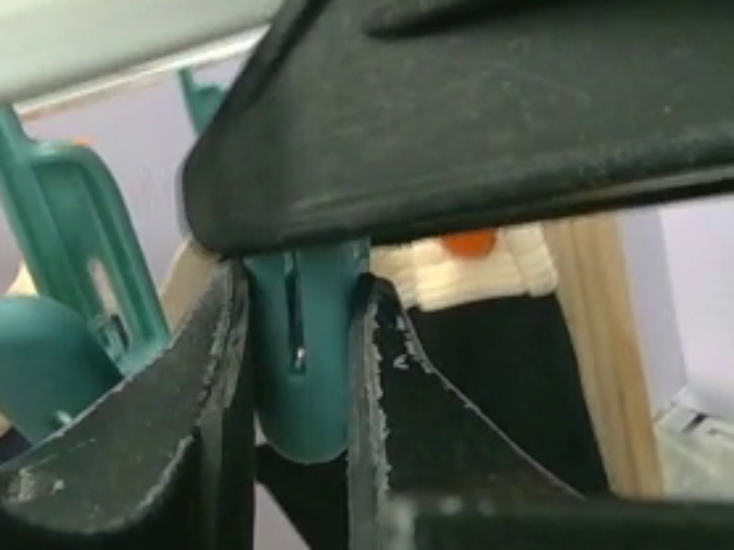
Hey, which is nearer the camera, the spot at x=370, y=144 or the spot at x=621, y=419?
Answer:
The spot at x=370, y=144 sits closer.
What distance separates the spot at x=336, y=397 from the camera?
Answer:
I'd say 13.3 centimetres.
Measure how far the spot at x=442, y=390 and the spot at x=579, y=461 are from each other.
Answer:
It's about 14.5 centimetres.
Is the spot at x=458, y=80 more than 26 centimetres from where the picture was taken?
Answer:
No
